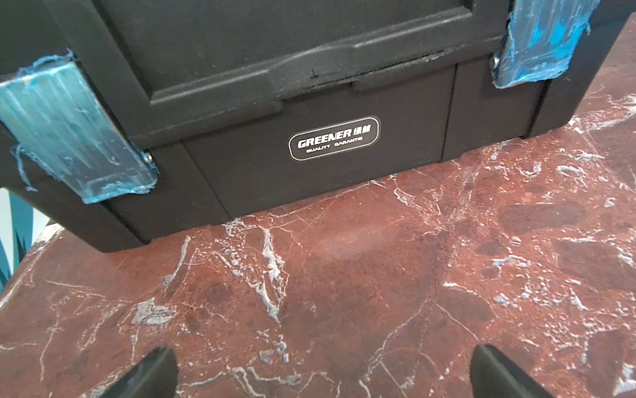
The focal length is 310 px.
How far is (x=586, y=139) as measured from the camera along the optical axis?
0.23 metres

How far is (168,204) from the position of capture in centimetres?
21.4

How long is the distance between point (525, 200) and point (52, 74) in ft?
0.91

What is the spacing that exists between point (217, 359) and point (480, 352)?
0.15 metres

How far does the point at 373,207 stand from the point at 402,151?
44 mm

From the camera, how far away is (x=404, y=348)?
0.17 meters

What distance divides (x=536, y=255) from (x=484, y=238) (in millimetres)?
29

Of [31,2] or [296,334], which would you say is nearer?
[31,2]

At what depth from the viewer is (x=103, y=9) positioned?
128mm

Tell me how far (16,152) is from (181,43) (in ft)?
0.34

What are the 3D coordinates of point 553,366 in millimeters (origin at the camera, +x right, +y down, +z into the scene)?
(116, 77, 153)

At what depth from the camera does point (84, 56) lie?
13.5 centimetres

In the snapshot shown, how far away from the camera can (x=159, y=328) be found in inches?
8.08

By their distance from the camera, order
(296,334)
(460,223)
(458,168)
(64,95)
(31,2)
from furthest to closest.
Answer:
(458,168) → (460,223) → (296,334) → (64,95) → (31,2)

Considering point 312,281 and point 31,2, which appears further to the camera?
point 312,281

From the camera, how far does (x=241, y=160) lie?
198 mm

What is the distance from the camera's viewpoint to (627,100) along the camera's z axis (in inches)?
9.74

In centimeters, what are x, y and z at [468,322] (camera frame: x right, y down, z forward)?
(8.4, 6.3, 17.2)

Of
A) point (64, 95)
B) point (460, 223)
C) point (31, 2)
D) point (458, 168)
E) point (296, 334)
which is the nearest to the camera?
point (31, 2)

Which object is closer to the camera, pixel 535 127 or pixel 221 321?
pixel 221 321

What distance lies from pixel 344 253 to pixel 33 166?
184 millimetres

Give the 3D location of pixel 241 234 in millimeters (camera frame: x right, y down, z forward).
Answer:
(-58, 25, 239)

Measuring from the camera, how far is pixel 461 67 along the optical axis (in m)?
0.17
